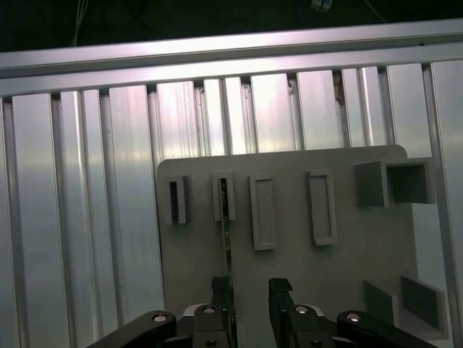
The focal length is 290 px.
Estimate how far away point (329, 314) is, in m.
0.229
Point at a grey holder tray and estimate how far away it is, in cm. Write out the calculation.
Position in the image: (311, 222)
Opposite edges: (162, 257), (414, 242)
Size in the image = √((414 − 162)² + (257 − 242)²) = 252 px
True size ≈ 20.6 cm
Distance = focal length × true size / size in the image = 290 × 20.6 / 252 = 23.7 cm
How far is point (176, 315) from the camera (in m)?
0.225
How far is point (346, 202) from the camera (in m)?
0.232
